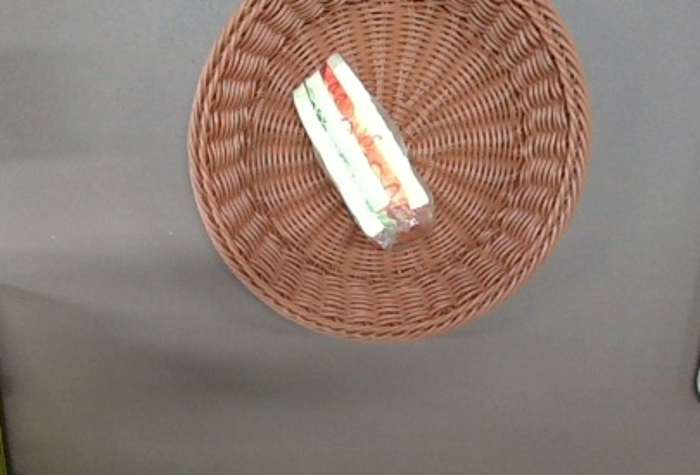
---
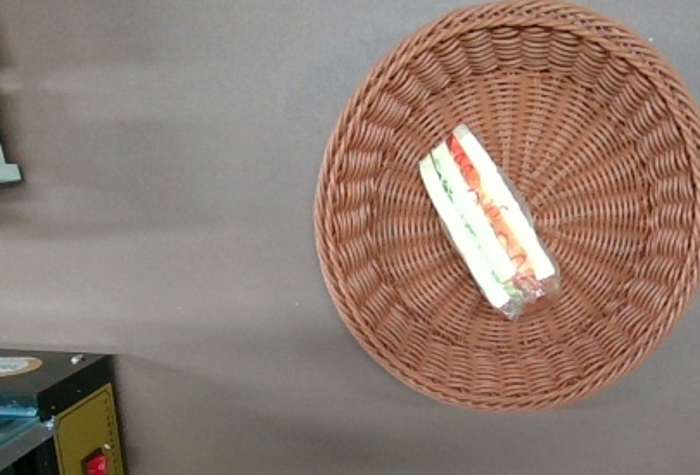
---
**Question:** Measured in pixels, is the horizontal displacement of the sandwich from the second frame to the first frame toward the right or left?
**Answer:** left

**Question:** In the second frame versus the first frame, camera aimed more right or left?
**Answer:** left

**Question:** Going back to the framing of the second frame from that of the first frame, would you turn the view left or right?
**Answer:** left

